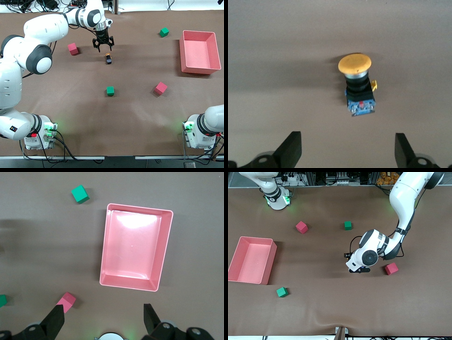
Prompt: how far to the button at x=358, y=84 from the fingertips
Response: 75 millimetres

